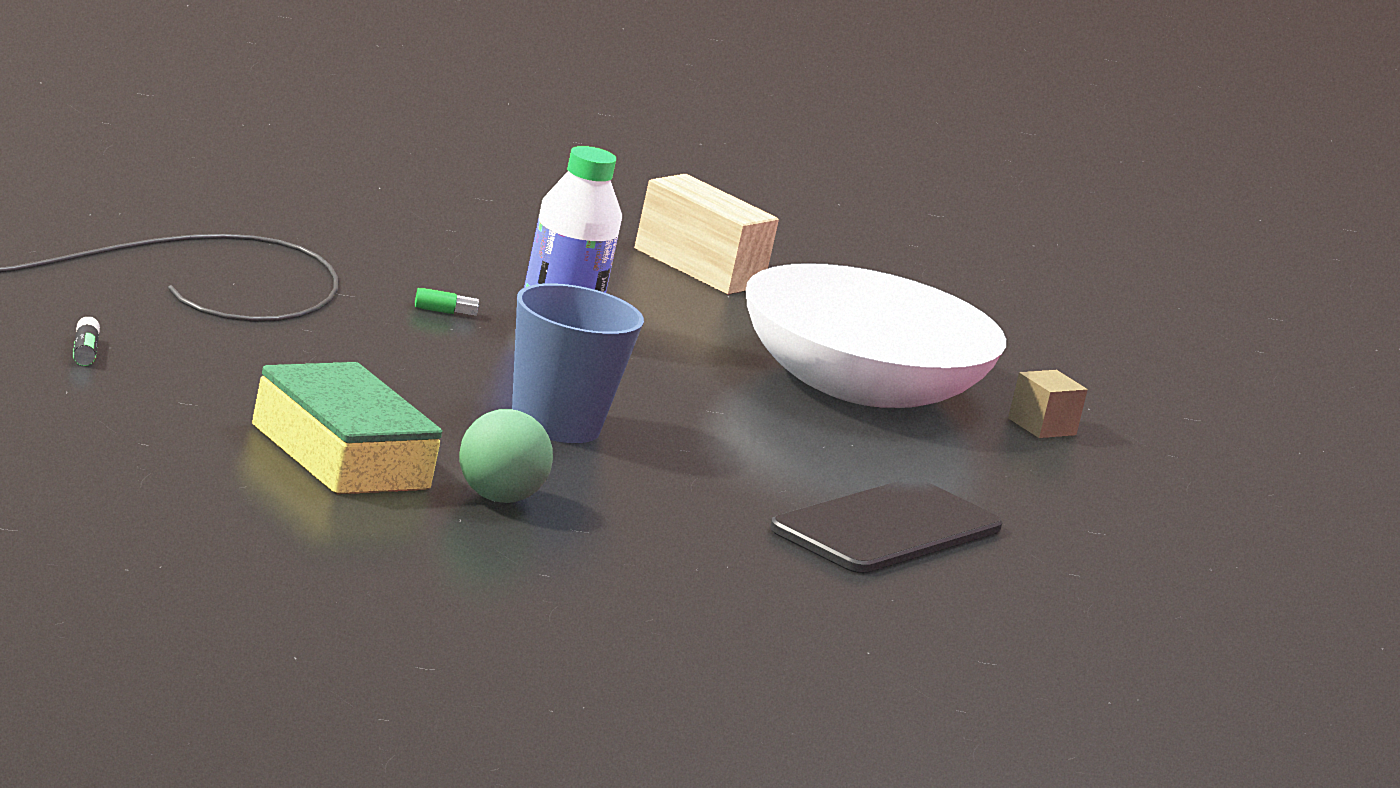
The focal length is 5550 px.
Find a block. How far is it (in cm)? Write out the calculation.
Pixel: (705, 232)
Edges: (644, 204), (768, 263)
Size in the image = sqrt((768 - 644)^2 + (263 - 204)^2) = 137 px
Actual size ≈ 9.7 cm
Distance from the camera = focal length * actual size / size in the image = 5550 * 9.7 / 137 = 393.0 cm
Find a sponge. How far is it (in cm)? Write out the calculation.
Pixel: (347, 427)
Edges: (268, 365), (423, 489)
Size in the image = sqrt((423 - 268)^2 + (489 - 365)^2) = 198 px
Actual size ≈ 12.6 cm
Distance from the camera = focal length * actual size / size in the image = 5550 * 12.6 / 198 = 353.2 cm
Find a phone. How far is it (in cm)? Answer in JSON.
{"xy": [886, 525], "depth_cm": 344.7}
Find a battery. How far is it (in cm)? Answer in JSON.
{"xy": [86, 341], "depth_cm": 344.0}
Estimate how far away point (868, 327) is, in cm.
375.6
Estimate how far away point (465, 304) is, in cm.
365.8
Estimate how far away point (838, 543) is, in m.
3.40
